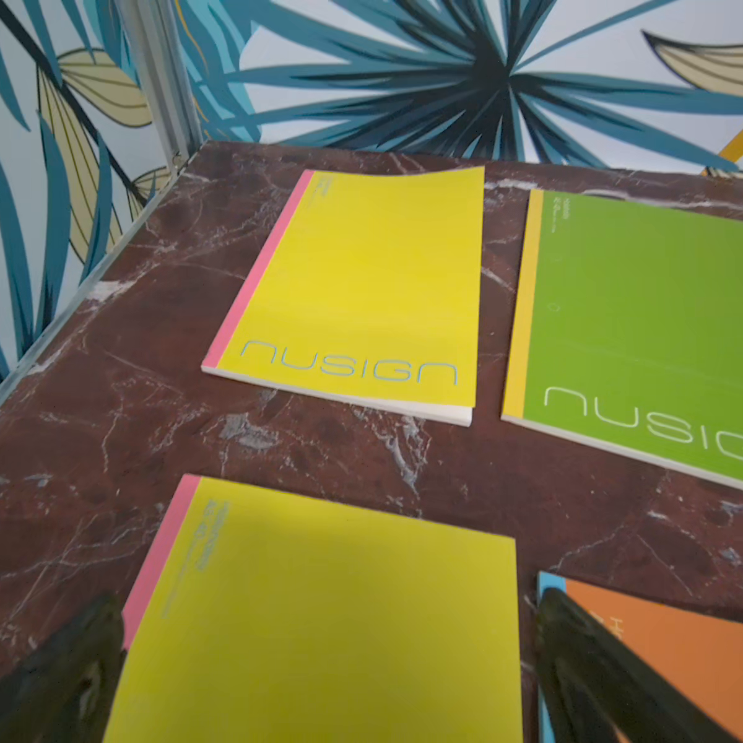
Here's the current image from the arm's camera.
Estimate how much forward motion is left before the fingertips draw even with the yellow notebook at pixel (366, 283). Looks like 203 mm.
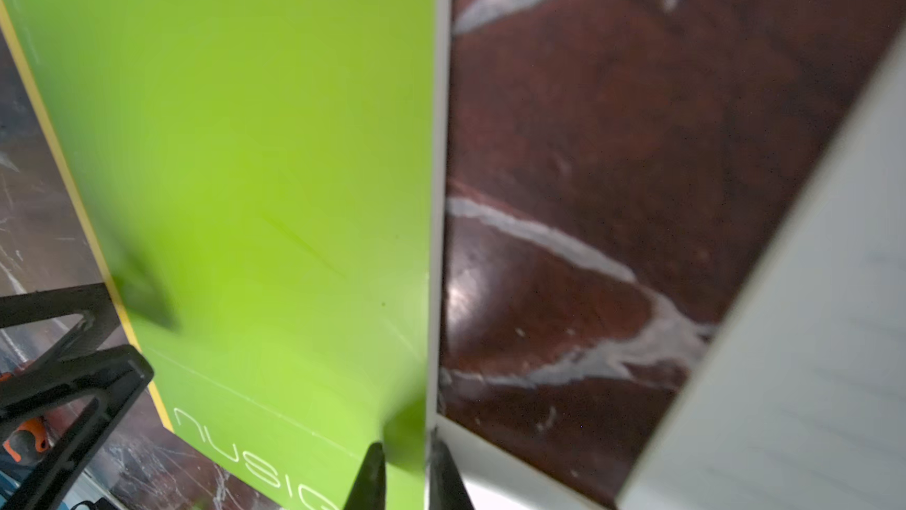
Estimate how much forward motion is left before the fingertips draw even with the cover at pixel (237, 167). Looks like 25 mm.
